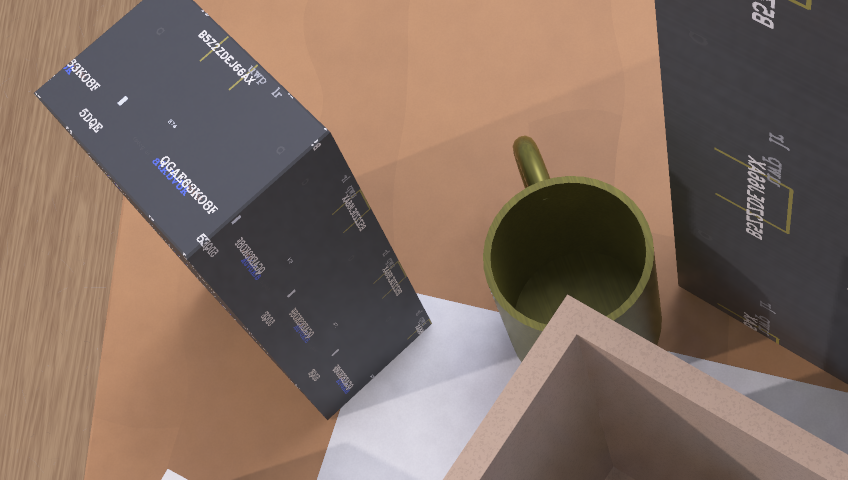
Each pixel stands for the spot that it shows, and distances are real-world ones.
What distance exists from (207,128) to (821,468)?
0.227 meters

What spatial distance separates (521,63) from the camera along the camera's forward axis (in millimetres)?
708

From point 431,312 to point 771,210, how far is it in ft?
0.644

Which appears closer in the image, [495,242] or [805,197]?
[805,197]

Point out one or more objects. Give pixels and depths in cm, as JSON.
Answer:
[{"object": "mug", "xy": [569, 253], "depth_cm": 66.0}]

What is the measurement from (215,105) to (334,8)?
0.247 metres

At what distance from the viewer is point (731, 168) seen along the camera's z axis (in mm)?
506

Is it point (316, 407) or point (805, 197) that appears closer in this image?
point (805, 197)

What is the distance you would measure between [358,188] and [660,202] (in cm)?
18.7

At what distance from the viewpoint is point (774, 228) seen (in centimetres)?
52.7

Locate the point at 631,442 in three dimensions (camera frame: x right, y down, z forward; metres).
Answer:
(0.078, 0.076, 0.559)

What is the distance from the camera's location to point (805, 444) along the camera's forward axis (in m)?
0.443

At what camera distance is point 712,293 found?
629 mm

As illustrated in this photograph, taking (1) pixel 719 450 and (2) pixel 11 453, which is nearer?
(1) pixel 719 450

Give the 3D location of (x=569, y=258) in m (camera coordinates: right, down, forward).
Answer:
(0.065, 0.008, 0.660)

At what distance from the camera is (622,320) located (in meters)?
0.573

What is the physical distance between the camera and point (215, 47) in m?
0.514

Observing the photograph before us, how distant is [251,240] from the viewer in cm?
50.5
